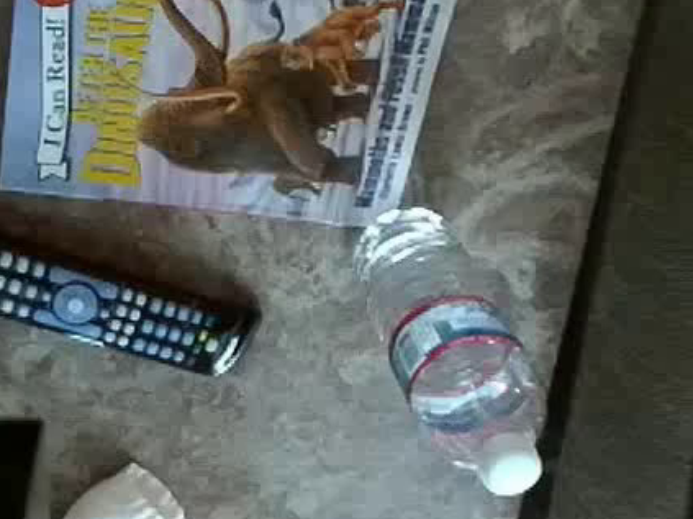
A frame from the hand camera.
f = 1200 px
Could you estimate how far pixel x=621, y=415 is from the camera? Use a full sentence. Pixel x=621, y=415 lies at roughly 69.6 cm from the camera.
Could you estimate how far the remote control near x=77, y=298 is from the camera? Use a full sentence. The remote control near x=77, y=298 lies at roughly 66.3 cm from the camera.
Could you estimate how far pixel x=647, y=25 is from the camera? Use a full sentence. Pixel x=647, y=25 lies at roughly 68.0 cm from the camera.
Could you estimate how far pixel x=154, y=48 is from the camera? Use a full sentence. Pixel x=154, y=48 lies at roughly 63.3 cm from the camera.
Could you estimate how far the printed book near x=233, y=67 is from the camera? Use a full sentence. The printed book near x=233, y=67 lies at roughly 64.7 cm from the camera.
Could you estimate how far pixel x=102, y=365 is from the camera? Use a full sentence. Pixel x=102, y=365 lies at roughly 72.5 cm from the camera.
